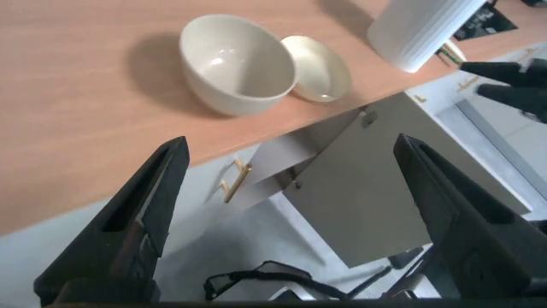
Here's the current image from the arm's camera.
Which of the two, the deep bowl at (239, 63) or the point at (308, 261), is further from the camera? Answer in a sentence. Answer: The point at (308, 261) is further.
Which of the two, the point at (188, 66) or the point at (528, 23), is further from the camera? Answer in a sentence. Answer: The point at (528, 23) is further.
Which of the two, the point at (219, 61) or the point at (61, 189), is further from the camera? Answer in a sentence. Answer: The point at (219, 61) is further.
